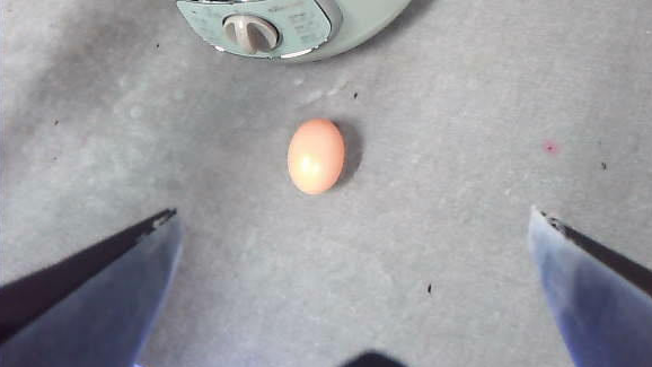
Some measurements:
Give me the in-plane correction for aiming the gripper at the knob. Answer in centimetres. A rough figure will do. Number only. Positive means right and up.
(-8, 0)
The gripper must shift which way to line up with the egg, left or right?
left
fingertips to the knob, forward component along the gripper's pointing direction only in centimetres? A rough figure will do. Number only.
25
